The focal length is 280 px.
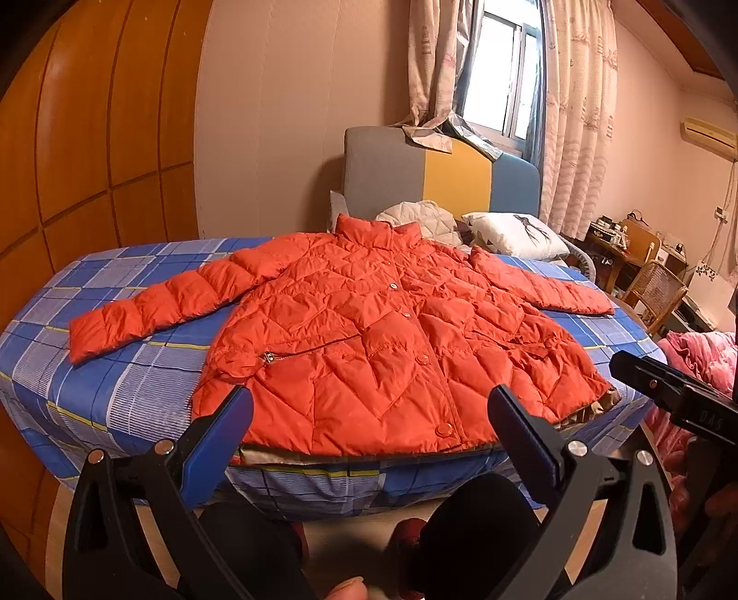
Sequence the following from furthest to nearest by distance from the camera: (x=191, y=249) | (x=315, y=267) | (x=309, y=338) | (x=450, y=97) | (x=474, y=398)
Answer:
1. (x=450, y=97)
2. (x=191, y=249)
3. (x=315, y=267)
4. (x=309, y=338)
5. (x=474, y=398)

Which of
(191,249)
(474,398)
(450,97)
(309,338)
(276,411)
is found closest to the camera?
(276,411)

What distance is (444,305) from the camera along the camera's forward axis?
1.457ft

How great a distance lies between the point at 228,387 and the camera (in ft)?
0.865

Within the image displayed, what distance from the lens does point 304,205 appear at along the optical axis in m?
1.582

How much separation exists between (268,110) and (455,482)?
69.16 inches

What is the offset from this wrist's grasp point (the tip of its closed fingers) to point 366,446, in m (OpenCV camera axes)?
(0.000, 0.085, 0.104)

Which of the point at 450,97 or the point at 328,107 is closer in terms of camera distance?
the point at 450,97

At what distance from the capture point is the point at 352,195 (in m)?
1.255

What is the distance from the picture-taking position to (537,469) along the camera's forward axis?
0.066 metres

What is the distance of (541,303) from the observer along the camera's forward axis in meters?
0.561

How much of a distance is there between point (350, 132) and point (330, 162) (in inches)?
12.08

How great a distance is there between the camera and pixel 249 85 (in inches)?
44.20

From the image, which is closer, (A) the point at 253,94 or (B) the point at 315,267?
(B) the point at 315,267

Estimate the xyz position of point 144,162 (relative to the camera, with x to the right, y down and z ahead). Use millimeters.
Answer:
(-996, -661, 851)

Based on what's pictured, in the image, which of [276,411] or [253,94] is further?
[253,94]

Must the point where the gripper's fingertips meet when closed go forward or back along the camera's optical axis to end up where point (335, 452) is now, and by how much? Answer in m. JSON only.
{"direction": "forward", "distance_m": 0.101}

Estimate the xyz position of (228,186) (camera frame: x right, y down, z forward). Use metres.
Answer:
(-0.828, -0.743, 1.448)

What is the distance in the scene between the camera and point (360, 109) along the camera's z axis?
1297 millimetres

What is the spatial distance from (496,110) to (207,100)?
1.787 m

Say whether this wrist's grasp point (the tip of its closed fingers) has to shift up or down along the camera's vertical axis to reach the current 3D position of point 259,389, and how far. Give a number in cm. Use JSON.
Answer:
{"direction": "down", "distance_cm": 4.5}

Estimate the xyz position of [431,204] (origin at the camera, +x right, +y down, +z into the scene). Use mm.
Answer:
(313, -519, 1305)

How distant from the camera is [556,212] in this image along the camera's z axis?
1514mm

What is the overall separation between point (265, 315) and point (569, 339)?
18.31 inches

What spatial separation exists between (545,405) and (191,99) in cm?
193.0

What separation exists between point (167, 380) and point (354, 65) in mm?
1672

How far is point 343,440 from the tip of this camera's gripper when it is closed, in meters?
0.135
